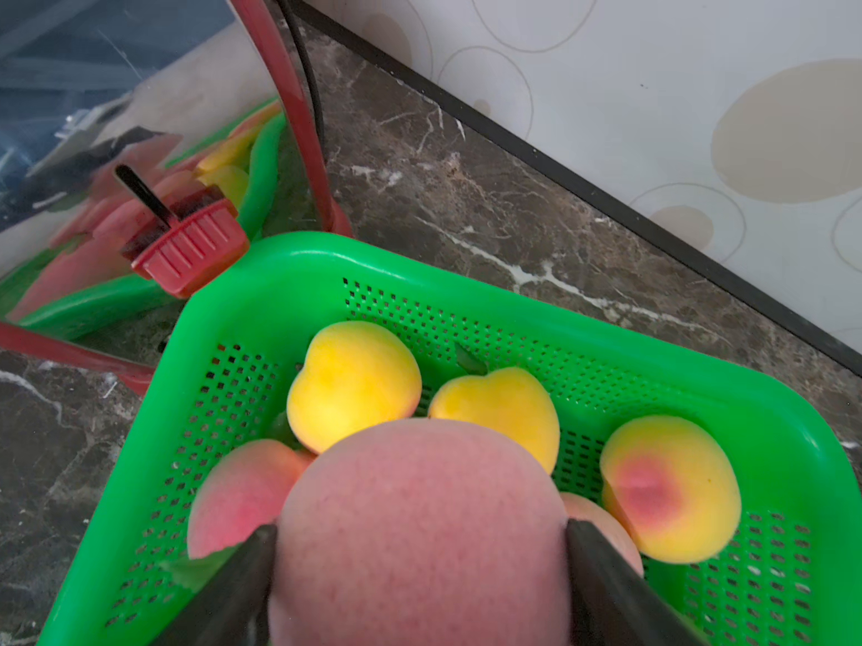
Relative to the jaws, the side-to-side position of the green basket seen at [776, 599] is 20 centimetres right.
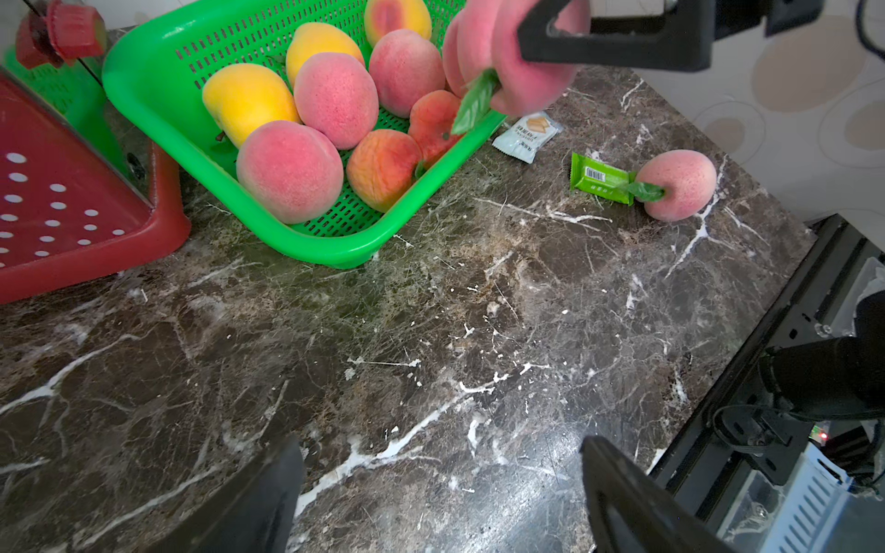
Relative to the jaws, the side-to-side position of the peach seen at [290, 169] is 11 centimetres left.
